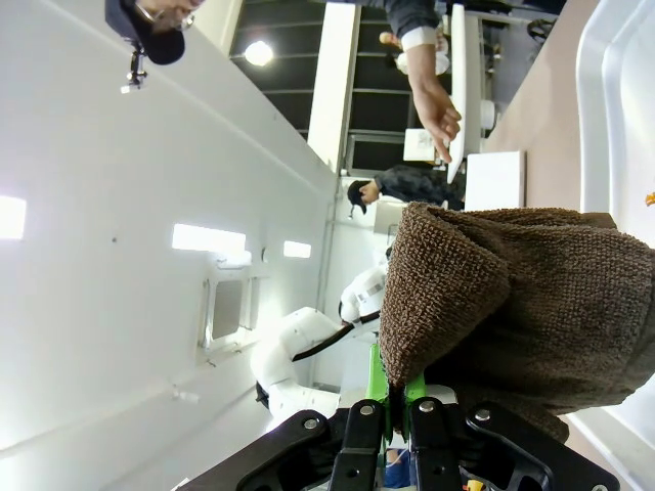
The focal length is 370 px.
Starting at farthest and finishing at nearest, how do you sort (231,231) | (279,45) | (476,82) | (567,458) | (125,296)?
(279,45) > (231,231) > (125,296) > (476,82) > (567,458)

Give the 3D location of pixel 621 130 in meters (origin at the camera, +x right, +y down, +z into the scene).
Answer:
(0.258, -0.109, 0.233)

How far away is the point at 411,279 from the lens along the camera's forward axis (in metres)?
0.109

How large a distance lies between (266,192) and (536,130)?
3410mm

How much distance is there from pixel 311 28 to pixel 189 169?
4.237m

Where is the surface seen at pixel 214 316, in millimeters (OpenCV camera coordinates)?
(-888, 495, 2978)

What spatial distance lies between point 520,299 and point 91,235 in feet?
6.719

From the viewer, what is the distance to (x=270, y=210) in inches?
153.07

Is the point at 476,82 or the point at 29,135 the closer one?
the point at 29,135

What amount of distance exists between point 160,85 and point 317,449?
2472 millimetres

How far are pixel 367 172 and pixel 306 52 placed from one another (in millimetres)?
2243

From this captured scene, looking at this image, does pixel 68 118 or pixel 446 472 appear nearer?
pixel 446 472

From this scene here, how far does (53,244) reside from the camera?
57.75 inches

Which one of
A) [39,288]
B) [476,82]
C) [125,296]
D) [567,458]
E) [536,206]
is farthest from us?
[125,296]

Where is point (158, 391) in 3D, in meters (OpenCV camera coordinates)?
(-1.127, 0.927, 2.293)

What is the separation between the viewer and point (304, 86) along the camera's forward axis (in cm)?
549.9

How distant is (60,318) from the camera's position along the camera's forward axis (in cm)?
152.9

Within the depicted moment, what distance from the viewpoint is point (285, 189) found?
4201 mm

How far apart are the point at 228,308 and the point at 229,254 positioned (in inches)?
18.95

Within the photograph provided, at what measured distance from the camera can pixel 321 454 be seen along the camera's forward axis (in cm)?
9.0

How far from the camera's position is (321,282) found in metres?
5.845

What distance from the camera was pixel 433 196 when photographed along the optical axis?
232.0 centimetres

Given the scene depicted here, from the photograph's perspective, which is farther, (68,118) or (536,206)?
(68,118)
